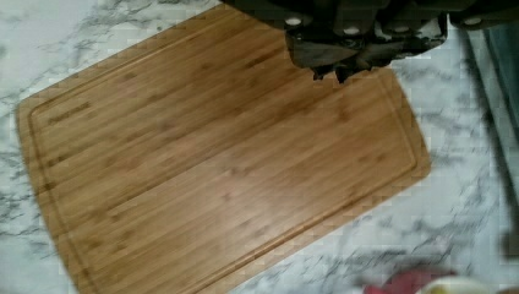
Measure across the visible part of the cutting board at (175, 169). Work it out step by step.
Physical size ≈ 42.2 cm
Endpoints: (50, 231), (384, 68)
Size in pixels = √((384 − 50)² + (231 − 68)²) = 372 px
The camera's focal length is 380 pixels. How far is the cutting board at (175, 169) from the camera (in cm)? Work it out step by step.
Depth = focal length × physical size ÷ size in pixels = 380 × 42.2 ÷ 372 = 43.1 cm
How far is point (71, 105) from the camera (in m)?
0.43
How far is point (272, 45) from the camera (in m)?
0.45
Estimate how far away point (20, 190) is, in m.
0.42
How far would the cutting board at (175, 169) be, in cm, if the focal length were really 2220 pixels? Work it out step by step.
Depth = focal length × physical size ÷ size in pixels = 2220 × 42.2 ÷ 372 = 251.8 cm
